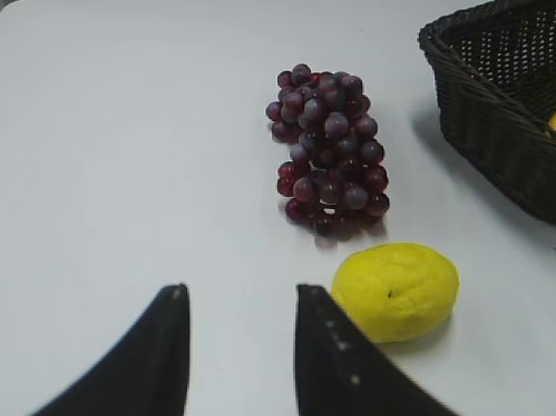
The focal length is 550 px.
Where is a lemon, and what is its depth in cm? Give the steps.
Pixel: (396, 289)
Edge pixels: (395, 243), (395, 343)
Span in pixels = 343 - 243 = 100 px
Actual span ≈ 6.0 cm
Depth = focal length * actual span / span in pixels = 550 * 6.0 / 100 = 33.0 cm
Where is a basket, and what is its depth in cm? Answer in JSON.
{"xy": [497, 96], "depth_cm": 37.5}
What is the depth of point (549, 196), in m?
0.379
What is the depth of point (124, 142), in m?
0.492
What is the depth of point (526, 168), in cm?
38.0
